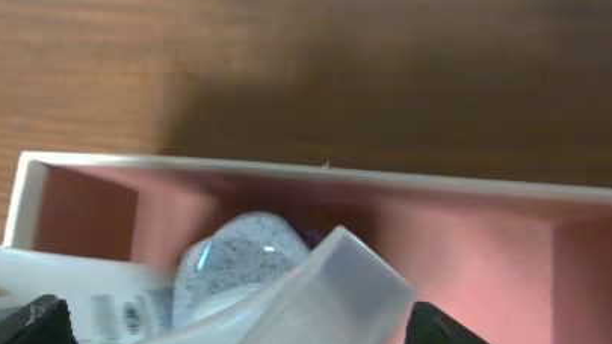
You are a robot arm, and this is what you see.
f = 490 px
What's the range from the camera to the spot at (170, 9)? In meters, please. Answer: The camera is 0.261 meters from the spot at (170, 9).
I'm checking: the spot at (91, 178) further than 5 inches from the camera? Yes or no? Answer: Yes.
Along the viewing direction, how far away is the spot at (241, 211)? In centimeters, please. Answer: Roughly 23.4 centimeters from the viewpoint.
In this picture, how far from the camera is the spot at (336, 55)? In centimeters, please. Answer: I'd say 24.7 centimeters.
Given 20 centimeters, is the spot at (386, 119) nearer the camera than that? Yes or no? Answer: No.
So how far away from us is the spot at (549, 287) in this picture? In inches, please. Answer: Maybe 8.5 inches.
